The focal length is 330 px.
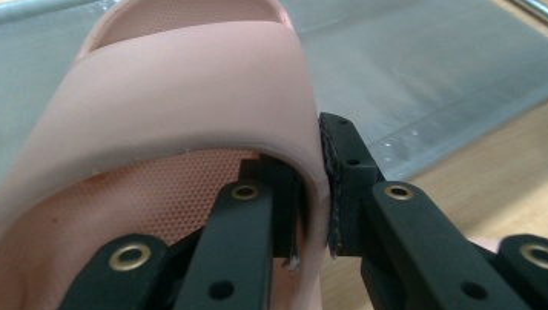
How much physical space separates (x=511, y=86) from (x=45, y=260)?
28.6cm

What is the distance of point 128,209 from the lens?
12.1 cm

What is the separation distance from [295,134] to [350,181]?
18 millimetres

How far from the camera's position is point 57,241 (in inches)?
4.15

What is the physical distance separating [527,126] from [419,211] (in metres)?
0.208

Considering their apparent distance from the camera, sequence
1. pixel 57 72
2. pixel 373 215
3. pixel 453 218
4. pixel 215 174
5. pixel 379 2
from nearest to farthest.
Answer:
1. pixel 373 215
2. pixel 215 174
3. pixel 453 218
4. pixel 57 72
5. pixel 379 2

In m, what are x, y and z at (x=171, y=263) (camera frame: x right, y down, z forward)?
(-0.020, 0.021, 0.065)

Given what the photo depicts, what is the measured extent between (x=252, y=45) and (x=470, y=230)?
158 millimetres

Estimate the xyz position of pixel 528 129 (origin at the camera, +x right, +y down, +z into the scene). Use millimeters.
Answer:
(171, -17, 217)

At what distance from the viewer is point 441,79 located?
23.7 cm

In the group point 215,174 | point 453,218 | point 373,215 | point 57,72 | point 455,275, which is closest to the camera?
point 455,275

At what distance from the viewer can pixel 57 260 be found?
10.4 cm

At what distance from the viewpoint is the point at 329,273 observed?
16.4cm

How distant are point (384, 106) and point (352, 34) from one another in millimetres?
75

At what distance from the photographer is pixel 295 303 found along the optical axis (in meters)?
0.093

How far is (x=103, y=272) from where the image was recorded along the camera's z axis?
2.31 inches

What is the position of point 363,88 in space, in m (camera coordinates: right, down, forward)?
(0.062, -0.046, 0.229)

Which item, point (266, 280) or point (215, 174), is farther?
point (215, 174)

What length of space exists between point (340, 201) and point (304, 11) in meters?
0.232

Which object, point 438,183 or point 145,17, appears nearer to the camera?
point 145,17

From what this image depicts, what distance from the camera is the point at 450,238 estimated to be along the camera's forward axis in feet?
0.197

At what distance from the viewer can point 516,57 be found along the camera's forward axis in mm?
252

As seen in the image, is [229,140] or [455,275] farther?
[229,140]
